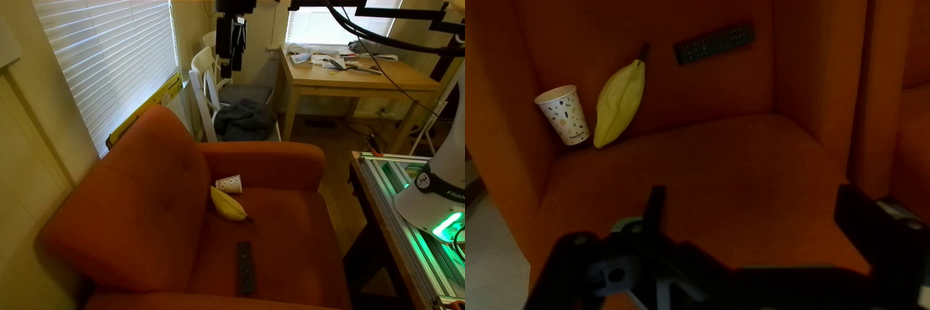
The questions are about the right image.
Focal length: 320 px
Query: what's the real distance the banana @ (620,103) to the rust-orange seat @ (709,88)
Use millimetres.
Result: 216 mm
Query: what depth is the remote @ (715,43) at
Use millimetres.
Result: 711 mm
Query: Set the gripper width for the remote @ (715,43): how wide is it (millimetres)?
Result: 46 mm
